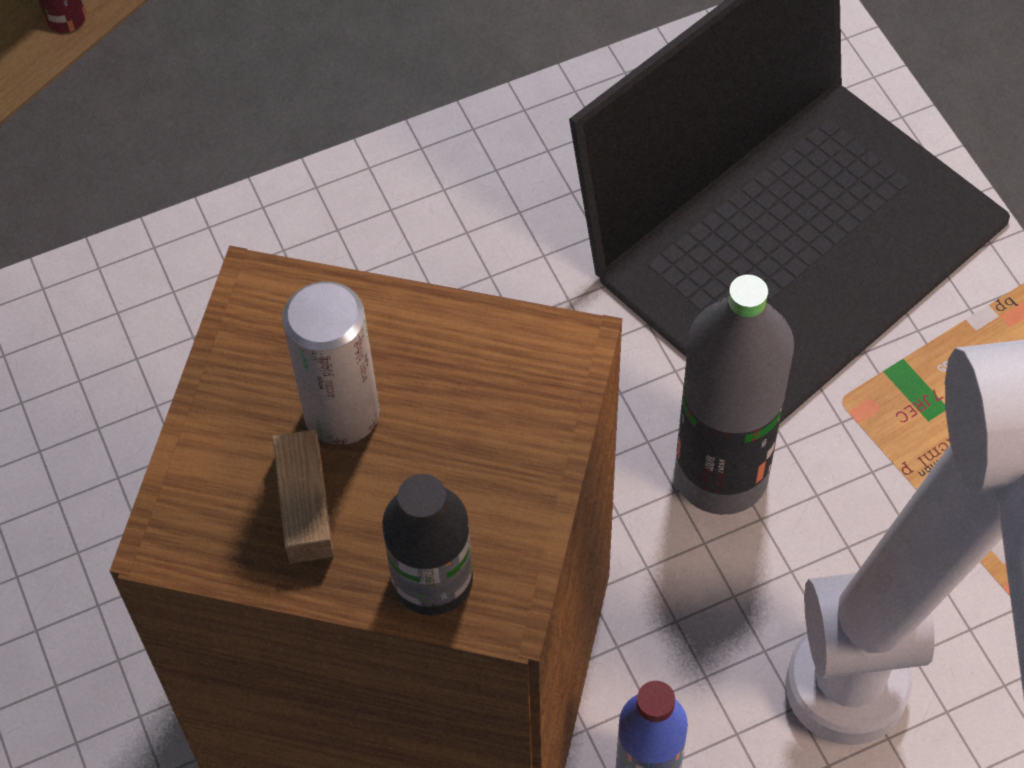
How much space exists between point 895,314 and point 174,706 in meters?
0.81

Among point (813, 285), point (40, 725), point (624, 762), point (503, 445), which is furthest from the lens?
point (813, 285)

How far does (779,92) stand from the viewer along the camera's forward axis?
2004 mm

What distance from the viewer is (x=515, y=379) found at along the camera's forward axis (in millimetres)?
1412

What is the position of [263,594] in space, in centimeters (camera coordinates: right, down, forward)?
(-16.6, 14.1, 133.1)

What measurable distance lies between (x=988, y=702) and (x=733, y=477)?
295 millimetres

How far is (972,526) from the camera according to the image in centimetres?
122.2

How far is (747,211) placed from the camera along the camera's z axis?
6.553ft

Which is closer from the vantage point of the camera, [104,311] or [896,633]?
[896,633]

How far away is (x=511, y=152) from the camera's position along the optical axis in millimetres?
2057

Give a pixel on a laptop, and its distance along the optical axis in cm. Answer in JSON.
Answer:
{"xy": [768, 188], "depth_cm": 201.3}

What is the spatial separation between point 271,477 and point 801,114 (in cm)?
89.3

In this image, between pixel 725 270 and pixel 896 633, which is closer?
pixel 896 633

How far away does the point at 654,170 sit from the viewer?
1.93 m

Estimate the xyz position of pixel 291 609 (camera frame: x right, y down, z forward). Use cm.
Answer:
(-14.7, 15.0, 132.5)

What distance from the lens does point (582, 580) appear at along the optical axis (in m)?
1.52

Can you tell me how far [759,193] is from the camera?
6.593ft

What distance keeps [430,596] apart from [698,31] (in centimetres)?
76.1
